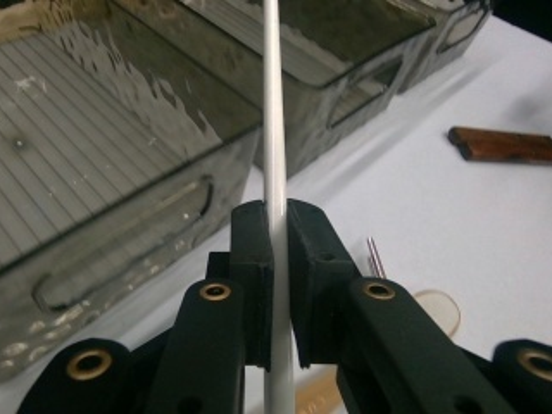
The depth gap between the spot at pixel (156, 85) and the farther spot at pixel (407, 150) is 3.5 inches.
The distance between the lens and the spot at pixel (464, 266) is 9.9 inches.
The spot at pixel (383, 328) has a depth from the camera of 2.4 inches.
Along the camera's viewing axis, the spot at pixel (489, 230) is 11.0 inches out.
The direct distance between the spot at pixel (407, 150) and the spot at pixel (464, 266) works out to 4.0 inches.
